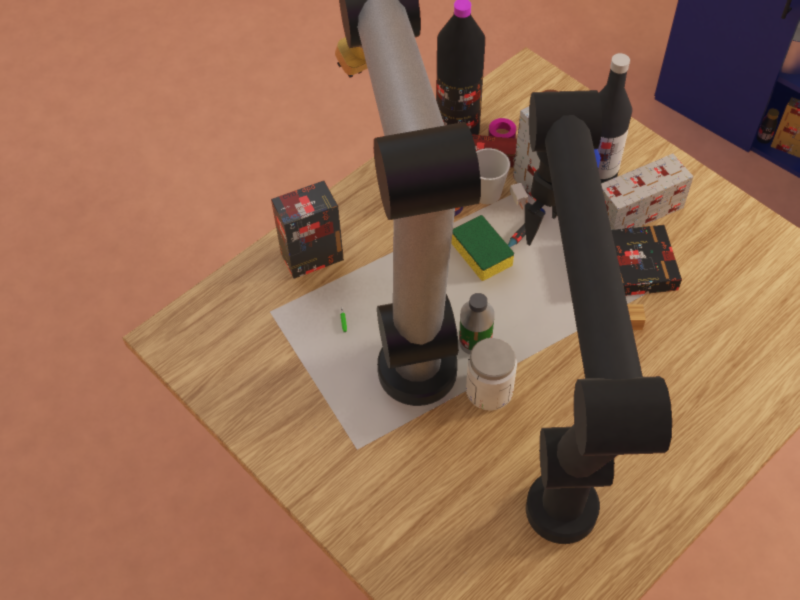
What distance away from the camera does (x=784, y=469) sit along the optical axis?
2.570 meters

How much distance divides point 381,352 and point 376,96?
19.86 inches

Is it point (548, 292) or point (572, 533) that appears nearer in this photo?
point (572, 533)

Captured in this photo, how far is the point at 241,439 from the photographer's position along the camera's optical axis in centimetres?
173.2

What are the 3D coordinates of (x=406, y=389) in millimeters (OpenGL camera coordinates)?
(11, -146, -1739)

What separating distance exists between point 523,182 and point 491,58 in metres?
1.487

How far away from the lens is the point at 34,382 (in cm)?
274.3

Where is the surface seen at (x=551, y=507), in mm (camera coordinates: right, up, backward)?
(226, -310, -1586)

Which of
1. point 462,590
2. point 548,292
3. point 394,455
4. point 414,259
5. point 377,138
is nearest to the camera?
point 377,138

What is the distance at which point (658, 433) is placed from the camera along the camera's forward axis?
44.87 inches

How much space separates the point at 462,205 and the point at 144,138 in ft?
7.037

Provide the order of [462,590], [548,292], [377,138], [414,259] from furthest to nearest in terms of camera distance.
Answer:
[548,292] > [462,590] > [414,259] > [377,138]

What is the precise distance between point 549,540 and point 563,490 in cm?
13.7

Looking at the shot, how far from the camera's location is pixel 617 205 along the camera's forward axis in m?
1.878

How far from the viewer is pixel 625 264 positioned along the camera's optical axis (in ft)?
6.152

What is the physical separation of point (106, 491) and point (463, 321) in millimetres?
1231

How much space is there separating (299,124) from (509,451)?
5.843 feet

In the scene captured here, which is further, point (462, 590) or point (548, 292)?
point (548, 292)

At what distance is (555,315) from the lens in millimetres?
1857

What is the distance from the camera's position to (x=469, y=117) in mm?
2029

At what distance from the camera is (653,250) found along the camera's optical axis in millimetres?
1892

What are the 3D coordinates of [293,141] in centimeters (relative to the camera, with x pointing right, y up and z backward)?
(-32.1, 47.7, -320.0)

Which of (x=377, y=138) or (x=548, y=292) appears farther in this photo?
(x=548, y=292)
